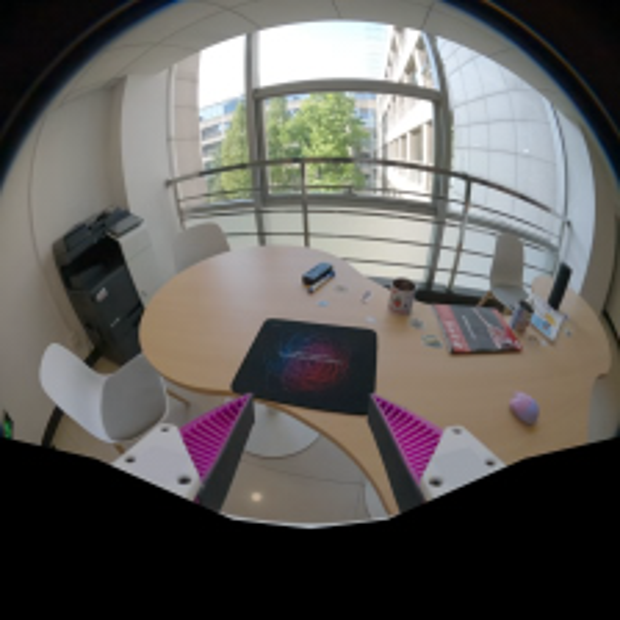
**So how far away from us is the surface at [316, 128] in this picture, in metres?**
1.463 metres

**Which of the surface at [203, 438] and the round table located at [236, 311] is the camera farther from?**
The round table located at [236, 311]

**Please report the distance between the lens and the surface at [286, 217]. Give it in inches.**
78.1 inches

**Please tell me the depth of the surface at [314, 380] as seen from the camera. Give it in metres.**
0.495 metres

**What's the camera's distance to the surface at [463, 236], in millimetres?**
1617 millimetres

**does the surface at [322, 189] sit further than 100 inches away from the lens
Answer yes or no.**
No

